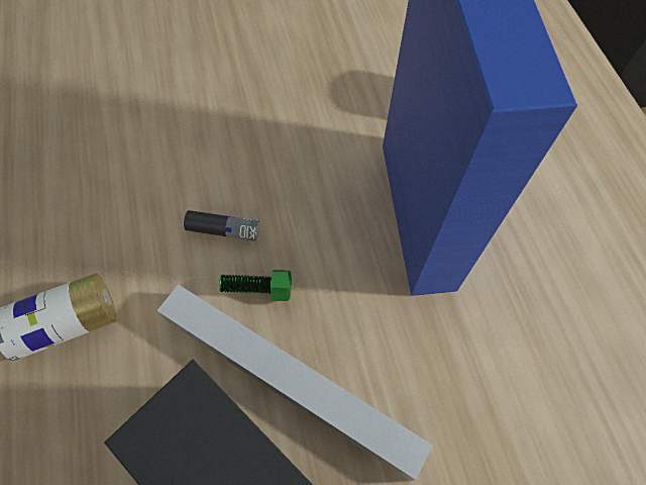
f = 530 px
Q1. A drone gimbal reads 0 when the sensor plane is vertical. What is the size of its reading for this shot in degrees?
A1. roughly 63 degrees

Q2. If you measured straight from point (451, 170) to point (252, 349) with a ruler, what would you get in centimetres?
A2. roughly 16 cm

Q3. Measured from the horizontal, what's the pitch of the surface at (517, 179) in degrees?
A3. roughly 90 degrees

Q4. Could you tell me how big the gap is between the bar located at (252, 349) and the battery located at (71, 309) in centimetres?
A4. roughly 3 cm

